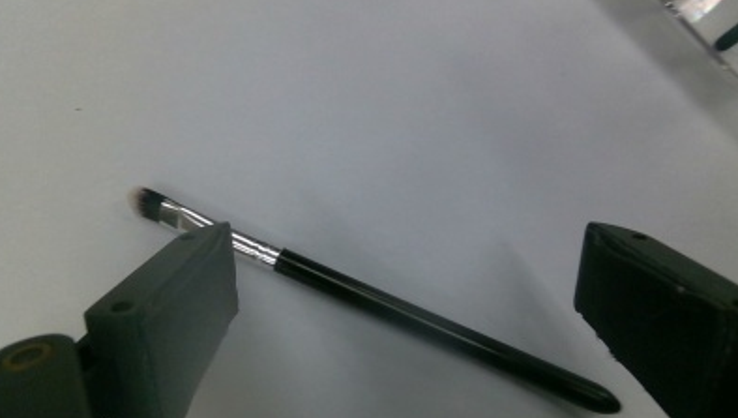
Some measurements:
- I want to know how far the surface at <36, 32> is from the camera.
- 14.8 centimeters.
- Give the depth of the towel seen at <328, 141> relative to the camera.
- No towel in this image.
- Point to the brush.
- <377, 304>
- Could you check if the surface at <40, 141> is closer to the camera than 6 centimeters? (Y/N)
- N.
